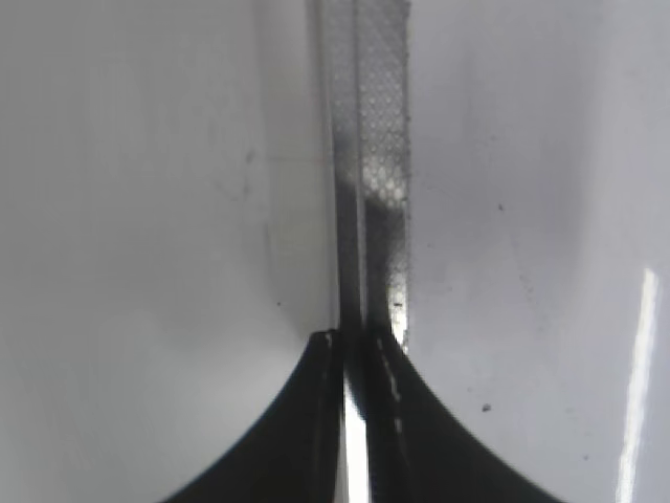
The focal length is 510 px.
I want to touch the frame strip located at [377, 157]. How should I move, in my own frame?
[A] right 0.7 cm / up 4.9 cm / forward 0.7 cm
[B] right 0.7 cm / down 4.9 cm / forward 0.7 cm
[A]
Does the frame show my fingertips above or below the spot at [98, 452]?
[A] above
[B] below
[A]
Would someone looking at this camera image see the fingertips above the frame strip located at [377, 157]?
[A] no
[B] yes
[A]
